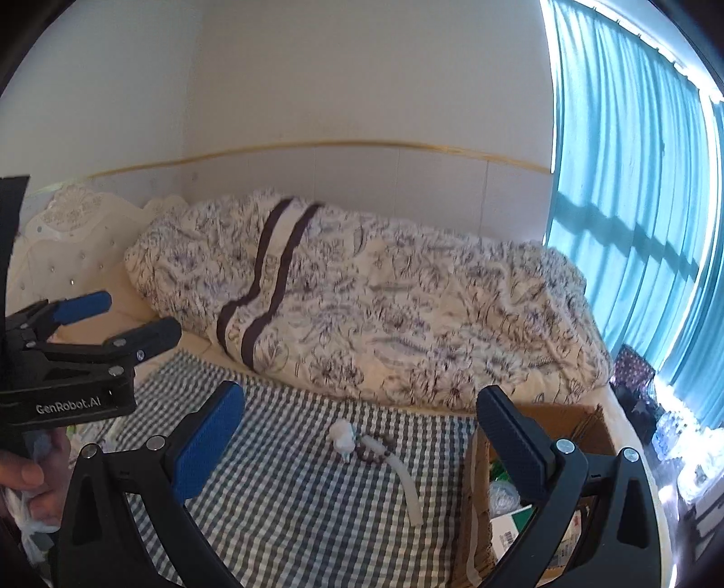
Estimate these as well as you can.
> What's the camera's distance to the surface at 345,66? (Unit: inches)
38.0
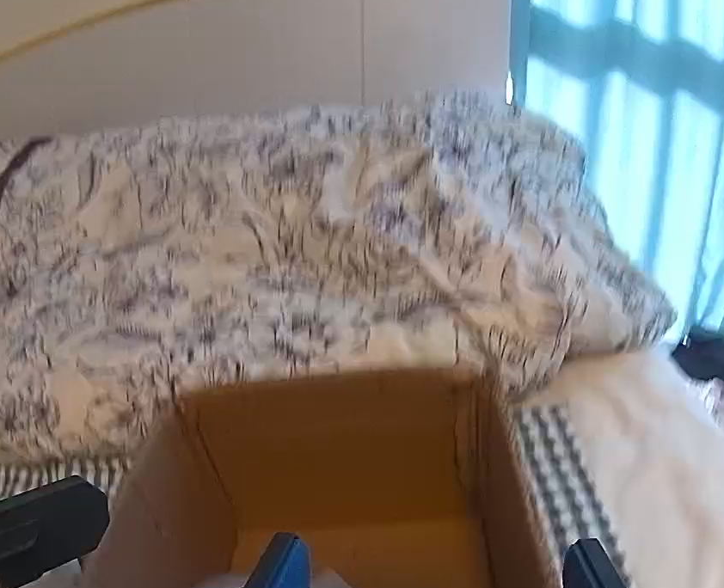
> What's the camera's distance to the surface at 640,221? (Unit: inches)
53.4
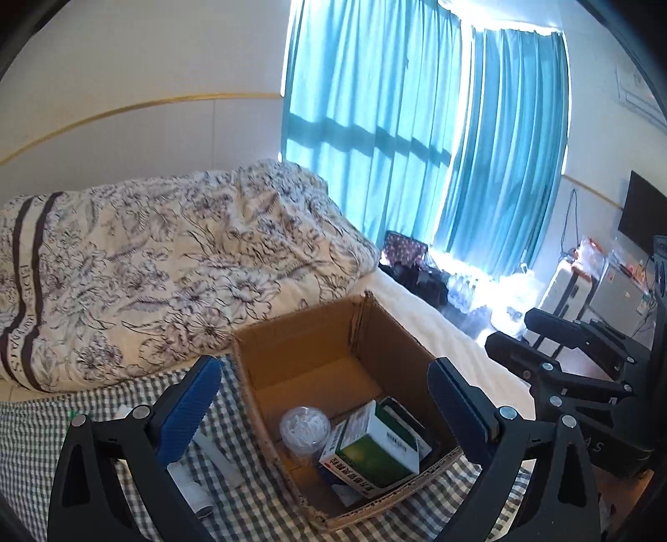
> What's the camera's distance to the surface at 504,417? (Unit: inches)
2.4
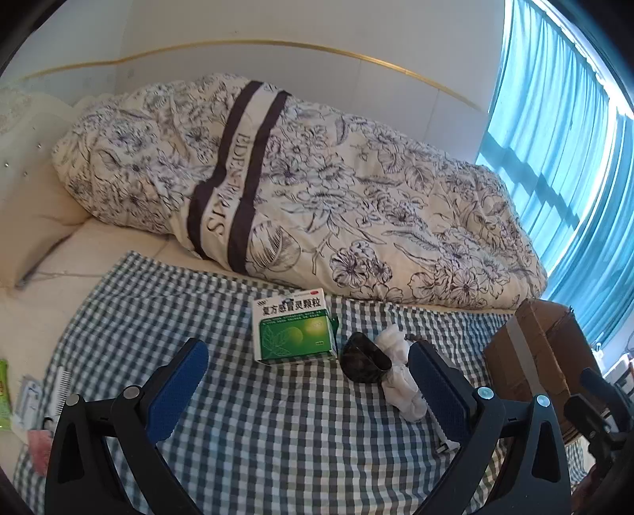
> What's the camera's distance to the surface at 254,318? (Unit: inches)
11.4
